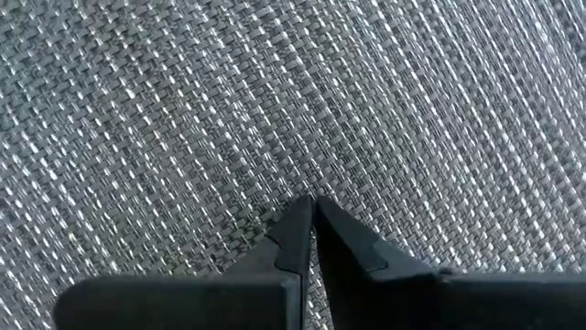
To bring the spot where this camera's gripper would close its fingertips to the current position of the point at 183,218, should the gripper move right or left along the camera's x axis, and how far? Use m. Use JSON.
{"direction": "left", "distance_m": 0.048}

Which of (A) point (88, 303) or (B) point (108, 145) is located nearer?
(A) point (88, 303)

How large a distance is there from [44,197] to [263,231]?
72mm

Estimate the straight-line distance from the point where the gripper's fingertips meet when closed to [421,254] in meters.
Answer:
0.04

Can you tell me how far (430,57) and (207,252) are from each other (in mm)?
105

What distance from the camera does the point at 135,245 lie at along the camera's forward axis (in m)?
0.10

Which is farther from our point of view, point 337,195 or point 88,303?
point 337,195

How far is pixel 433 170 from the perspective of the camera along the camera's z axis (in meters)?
0.11

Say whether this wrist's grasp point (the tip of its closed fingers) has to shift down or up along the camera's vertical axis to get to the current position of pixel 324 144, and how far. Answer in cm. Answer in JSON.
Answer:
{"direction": "up", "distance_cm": 2.6}

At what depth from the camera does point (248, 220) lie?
0.10 meters

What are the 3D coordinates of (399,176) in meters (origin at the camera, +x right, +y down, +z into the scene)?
(0.038, 0.004, 0.108)

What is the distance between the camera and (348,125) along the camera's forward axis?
104mm

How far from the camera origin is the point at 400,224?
10.9 centimetres

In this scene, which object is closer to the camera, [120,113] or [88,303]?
[88,303]

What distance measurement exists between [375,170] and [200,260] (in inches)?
2.72

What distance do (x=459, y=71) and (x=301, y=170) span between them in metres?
0.07

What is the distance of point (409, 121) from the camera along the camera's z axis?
10.7 cm

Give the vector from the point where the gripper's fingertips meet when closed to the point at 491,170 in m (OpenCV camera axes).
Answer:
(0.065, -0.017, 0.004)

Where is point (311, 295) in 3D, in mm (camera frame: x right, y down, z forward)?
(6, 47, 108)

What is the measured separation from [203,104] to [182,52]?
18 mm

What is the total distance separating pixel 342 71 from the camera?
0.10 meters

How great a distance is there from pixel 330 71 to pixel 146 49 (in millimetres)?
61

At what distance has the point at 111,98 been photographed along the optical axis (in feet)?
0.31

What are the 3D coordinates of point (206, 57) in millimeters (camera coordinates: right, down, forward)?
(-29, -36, 97)

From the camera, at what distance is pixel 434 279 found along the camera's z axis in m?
0.04
